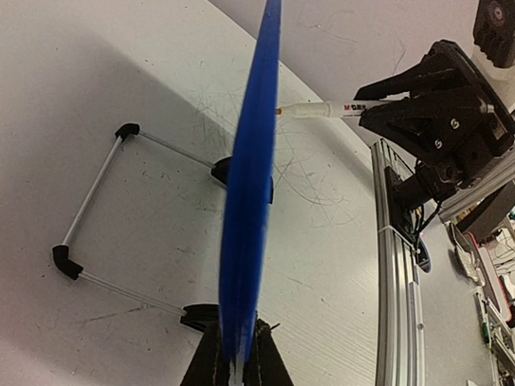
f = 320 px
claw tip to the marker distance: 13.3 cm
